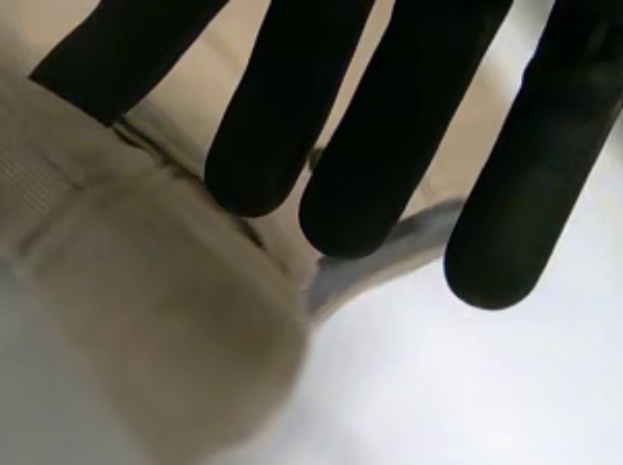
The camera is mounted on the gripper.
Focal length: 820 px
Input: What distance is there between pixel (528, 209) and pixel (332, 354)? Measure in millimetres. Just the number.
Output: 153
Input: Estimate the camera's range to pixel (613, 195). Measure in millimetres. Just the number.
Output: 573
Input: In terms of distance from the camera, by what margin does pixel (332, 354) exceed pixel (450, 7)? Measure in millimetres. Just the number.
Output: 137
